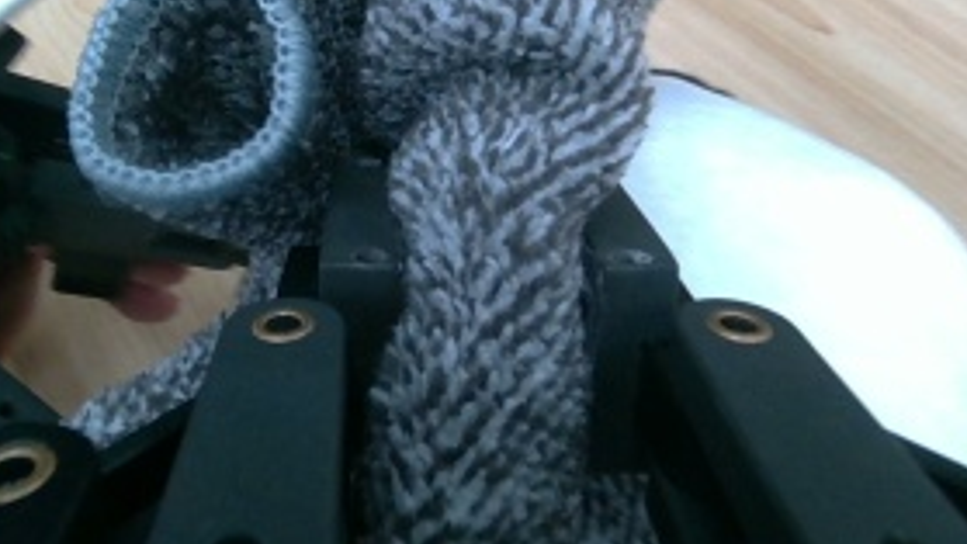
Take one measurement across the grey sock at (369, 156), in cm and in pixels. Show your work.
Actual span: about 6.3 cm
Endpoints: (75, 143), (622, 169)
Span in the image = sqrt((622 - 75)^2 + (169 - 143)^2) = 548 px
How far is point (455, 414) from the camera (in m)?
0.069
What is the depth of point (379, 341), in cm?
7.6
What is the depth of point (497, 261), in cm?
7.3
